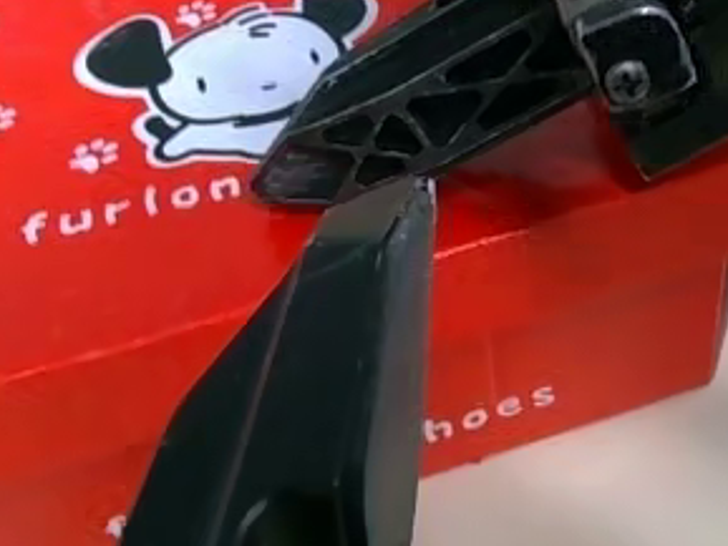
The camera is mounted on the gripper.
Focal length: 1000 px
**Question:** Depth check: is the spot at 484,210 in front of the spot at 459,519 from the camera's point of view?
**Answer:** Yes.

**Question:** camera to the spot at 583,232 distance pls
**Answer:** Roughly 17.3 centimeters.

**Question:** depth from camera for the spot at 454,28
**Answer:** It's roughly 16.5 centimeters from the lens.

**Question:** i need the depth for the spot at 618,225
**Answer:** I'd say 17.3 centimeters.

